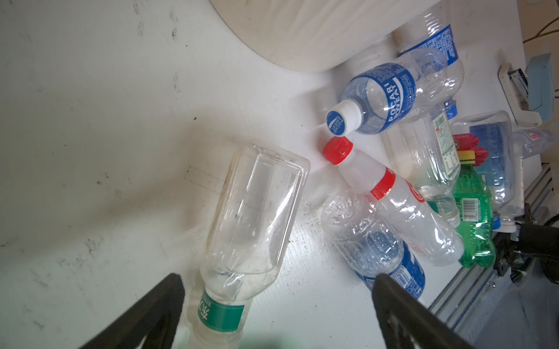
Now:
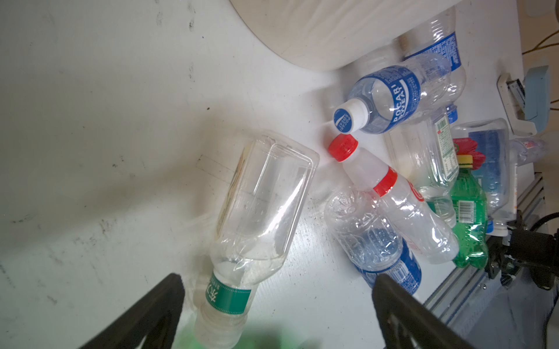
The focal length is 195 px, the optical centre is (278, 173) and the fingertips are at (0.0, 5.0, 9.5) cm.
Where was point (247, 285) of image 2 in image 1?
[239, 301]
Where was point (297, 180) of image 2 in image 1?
[289, 188]
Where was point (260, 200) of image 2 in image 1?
[253, 209]
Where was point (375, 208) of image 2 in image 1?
[372, 213]
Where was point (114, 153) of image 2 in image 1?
[99, 171]
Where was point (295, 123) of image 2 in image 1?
[287, 128]
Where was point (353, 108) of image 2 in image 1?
[346, 109]
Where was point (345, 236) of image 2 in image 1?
[343, 243]
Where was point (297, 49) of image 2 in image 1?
[285, 52]
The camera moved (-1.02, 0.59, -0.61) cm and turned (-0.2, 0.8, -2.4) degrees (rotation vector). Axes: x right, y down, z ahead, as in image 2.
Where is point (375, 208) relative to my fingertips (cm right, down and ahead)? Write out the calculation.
In image 1: (372, 213)
Lens distortion: small
With the camera's turn undone = (372, 213) rotated by (0.2, -0.8, 2.4) degrees = (367, 216)
Shift in x = 367 - 375 = -8 px, too small to triangulate
Depth ≈ 18.9 cm
Right of the camera ≈ 9.4 cm
Down from the camera ≈ 3.1 cm
From the fingertips = (right, down, depth) - fingertips = (9.4, 3.1, 18.9) - (0.0, 5.0, 9.5) = (9.4, -1.9, 9.4) cm
Is that point where the fingertips would close? no
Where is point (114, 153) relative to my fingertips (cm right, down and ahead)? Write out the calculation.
In image 1: (99, 171)
Lens distortion: small
With the camera's turn undone = (99, 171) rotated by (0.2, -0.8, 2.4) degrees = (94, 163)
Shift in x = 94 - 114 = -20 px
Pixels from centre = 94 - 278 = -184 px
Depth = (focal length * move right - pixels from centre * move ahead) / shift = (195 * (-1.02) - (-184) * (-0.61)) / (-20) = (-198.9 - 112.24) / (-20) = -311.14 / (-20) = 15.6 cm
Right of the camera = (x - centre x) * depth / focal length = (114 - 278) * 15.6 / 195 = -13.1 cm
Down from the camera = (y - centre y) * depth / focal length = (153 - 173) * 15.6 / 195 = -1.6 cm
From the fingertips = (right, down, depth) - fingertips = (-13.1, -1.6, 15.6) - (0.0, 5.0, 9.5) = (-13.1, -6.6, 6.1) cm
Is that point where the fingertips would close? no
